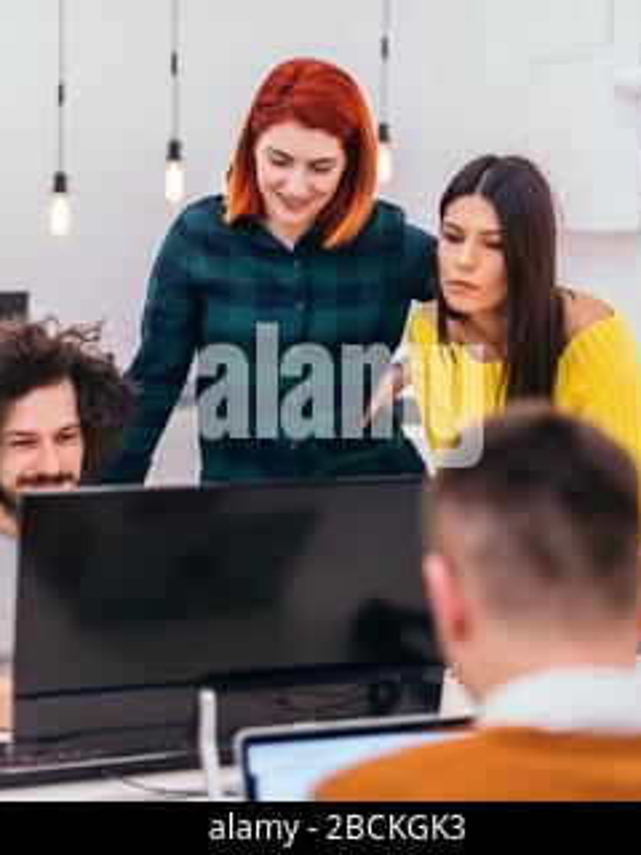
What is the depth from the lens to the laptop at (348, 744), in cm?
158.1
